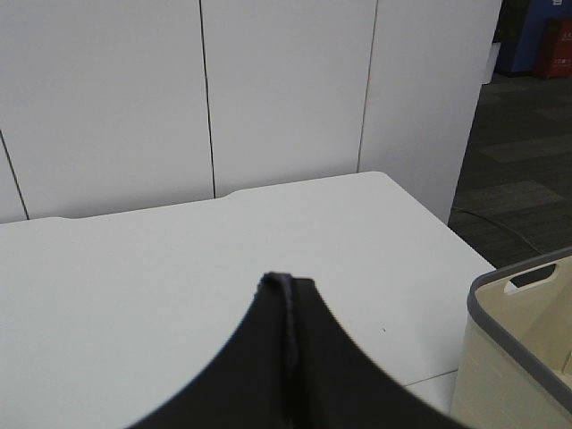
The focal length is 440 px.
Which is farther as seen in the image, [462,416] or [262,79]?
[262,79]

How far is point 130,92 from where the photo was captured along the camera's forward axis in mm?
909

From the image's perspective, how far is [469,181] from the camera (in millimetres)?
2588

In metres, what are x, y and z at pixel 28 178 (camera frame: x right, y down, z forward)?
(-0.534, -0.035, 0.929)

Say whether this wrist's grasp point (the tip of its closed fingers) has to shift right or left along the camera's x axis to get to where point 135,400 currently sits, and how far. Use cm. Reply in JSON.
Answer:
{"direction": "left", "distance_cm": 19.6}

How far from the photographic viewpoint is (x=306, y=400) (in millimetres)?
71

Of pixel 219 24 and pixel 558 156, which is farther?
pixel 558 156

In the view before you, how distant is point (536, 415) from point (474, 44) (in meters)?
1.001

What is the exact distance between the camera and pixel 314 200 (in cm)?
104.5

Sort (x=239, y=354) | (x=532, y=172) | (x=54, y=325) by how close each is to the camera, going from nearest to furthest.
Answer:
(x=239, y=354) < (x=54, y=325) < (x=532, y=172)

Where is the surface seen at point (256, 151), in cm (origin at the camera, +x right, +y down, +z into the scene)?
(-6.9, -10.6, 107.1)

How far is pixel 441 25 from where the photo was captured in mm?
1095

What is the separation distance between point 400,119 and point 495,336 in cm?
84.2

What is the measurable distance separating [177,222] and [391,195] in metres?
0.508

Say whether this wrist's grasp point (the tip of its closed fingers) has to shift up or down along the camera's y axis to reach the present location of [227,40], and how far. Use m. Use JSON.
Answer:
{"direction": "up", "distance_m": 0.353}

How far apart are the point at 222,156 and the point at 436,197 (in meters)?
0.736

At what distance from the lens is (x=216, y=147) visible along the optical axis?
1.030 metres

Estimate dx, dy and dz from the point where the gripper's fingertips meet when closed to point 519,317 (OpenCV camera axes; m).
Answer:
(0.284, 0.116, 0.416)

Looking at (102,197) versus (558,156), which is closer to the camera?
(102,197)

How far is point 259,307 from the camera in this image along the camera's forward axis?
3.87 inches

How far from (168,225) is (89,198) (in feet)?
0.655

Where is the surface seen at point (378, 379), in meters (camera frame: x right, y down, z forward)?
(0.015, 0.030, 0.073)

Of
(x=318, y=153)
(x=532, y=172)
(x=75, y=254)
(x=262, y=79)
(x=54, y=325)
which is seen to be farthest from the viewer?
(x=532, y=172)

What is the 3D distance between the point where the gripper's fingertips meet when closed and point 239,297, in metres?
0.657

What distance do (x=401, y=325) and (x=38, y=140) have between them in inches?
30.57

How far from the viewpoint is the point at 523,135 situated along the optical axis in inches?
125.91

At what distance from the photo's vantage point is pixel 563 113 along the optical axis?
11.841 ft
